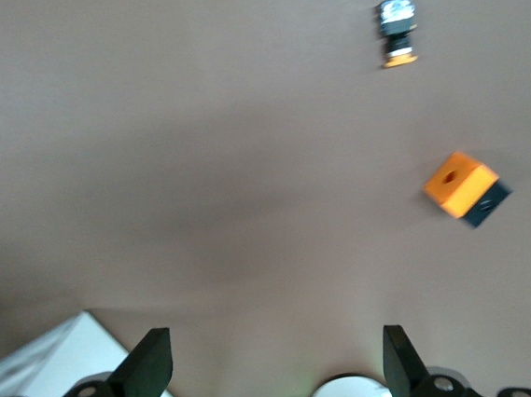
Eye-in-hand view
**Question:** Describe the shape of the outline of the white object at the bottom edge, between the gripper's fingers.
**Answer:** Rounded, like part of a circle

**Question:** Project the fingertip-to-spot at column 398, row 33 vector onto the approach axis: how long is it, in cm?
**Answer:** 30.8

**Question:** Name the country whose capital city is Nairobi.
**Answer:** Kenya

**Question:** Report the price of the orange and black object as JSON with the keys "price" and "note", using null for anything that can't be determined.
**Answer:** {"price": null, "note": "The price can't be told from the photo."}

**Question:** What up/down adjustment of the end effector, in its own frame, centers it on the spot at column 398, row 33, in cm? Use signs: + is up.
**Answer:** 23.5

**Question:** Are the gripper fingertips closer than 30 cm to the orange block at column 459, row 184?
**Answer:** No.

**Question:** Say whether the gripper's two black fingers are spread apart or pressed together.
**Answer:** Spread apart

